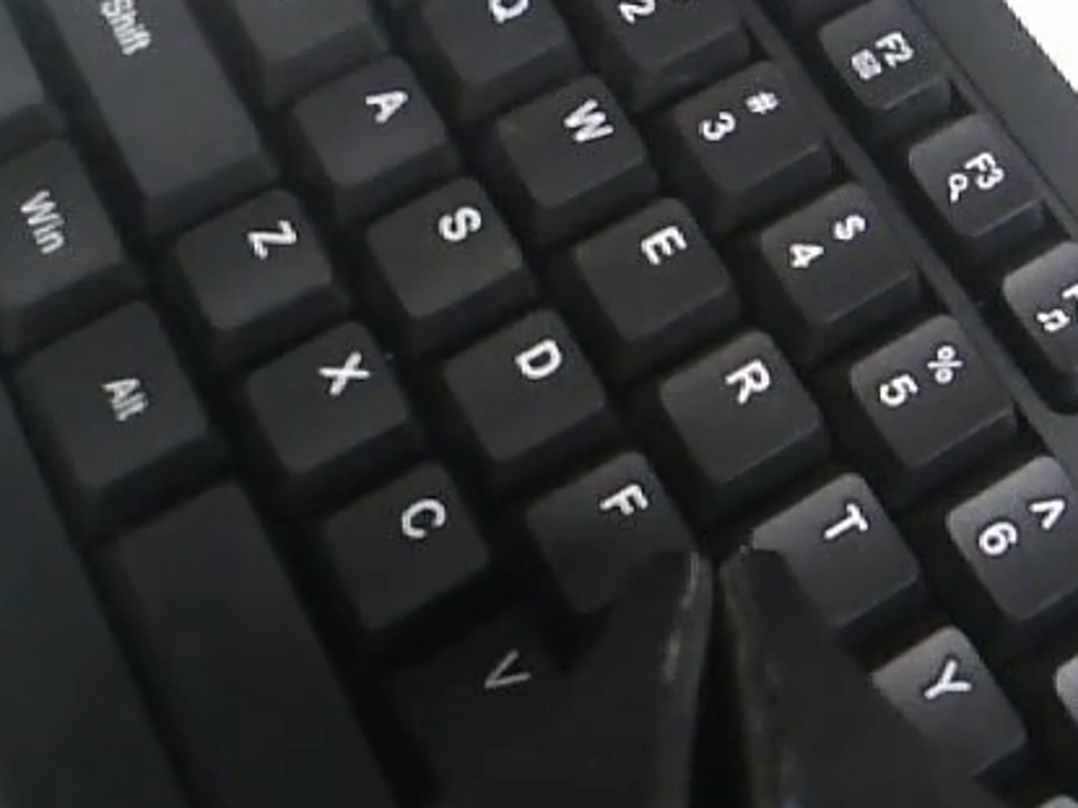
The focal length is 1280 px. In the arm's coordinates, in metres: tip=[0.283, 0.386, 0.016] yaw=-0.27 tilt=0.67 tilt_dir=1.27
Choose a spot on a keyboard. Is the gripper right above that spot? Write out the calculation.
Keyboard: at (476, 198)
Where the gripper would land: (708, 715)
Offset right in the image: about -0.027 m
Offset up in the image: about 0.057 m
Image right, in the arm's axes = (cos(yaw), sin(yaw)) = (cos(-0.27), sin(-0.27)) = (0.964, -0.267)
Image up, in the arm's axes = (-sin(yaw), cos(yaw)) = (0.267, 0.964)
Move = offset right * image right + offset up * image up = -0.027 * (0.964, -0.267) + 0.057 * (0.267, 0.964) = (-0.011, 0.062) m
New position = tip + move = (0.283, 0.386) + (-0.011, 0.062) = (0.272, 0.448) m
Length of the move = sqrt((-0.011)^2 + 0.062^2) = 0.063 m
Lined up (within 0.02 m)? 0.063 >= 0.02, so no
